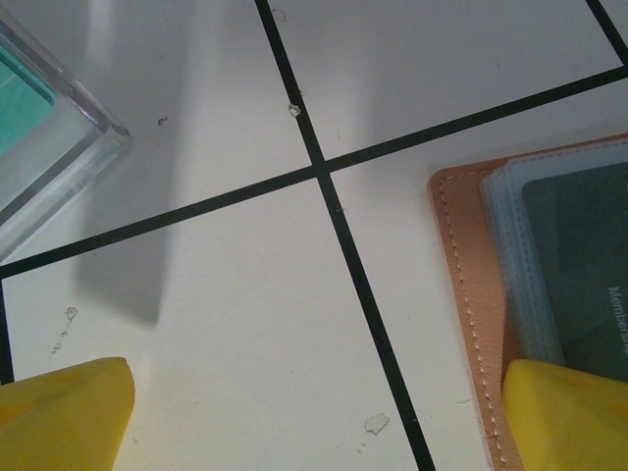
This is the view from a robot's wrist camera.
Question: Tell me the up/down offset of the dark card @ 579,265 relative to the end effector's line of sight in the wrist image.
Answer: 2.5 centimeters up.

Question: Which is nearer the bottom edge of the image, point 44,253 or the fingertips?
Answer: The fingertips.

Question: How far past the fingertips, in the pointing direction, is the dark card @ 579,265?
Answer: Approximately 1.2 centimeters.

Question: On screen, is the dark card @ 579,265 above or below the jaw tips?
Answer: Above.

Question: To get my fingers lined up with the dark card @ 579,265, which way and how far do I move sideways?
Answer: 6.3 centimeters to the right.

